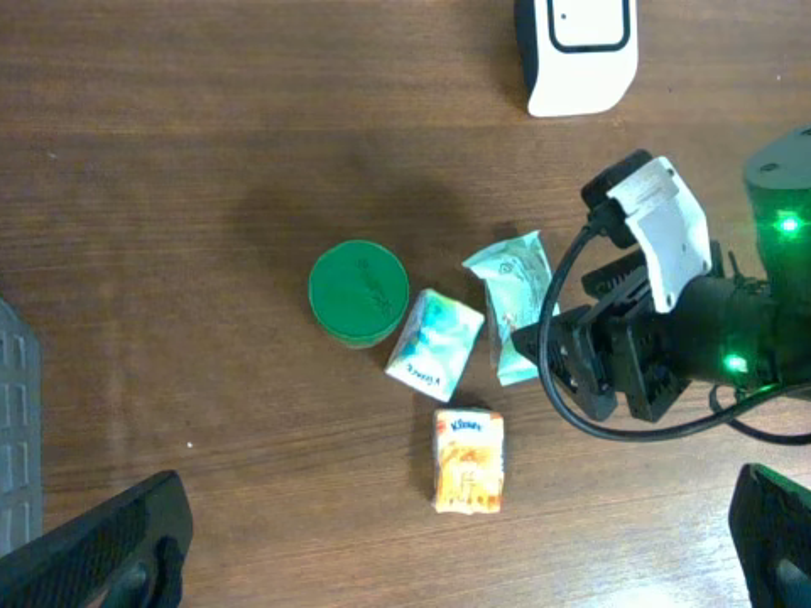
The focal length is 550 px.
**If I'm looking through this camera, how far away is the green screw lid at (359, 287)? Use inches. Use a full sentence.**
The green screw lid at (359, 287) sits 14 in from the camera.

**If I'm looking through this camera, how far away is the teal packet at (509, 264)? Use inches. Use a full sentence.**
The teal packet at (509, 264) sits 17 in from the camera.

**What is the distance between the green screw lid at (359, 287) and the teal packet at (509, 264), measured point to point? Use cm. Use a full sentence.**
As the crow flies, the green screw lid at (359, 287) to the teal packet at (509, 264) is 12 cm.

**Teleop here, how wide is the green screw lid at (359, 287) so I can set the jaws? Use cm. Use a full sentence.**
The breadth of the green screw lid at (359, 287) is about 7 cm.

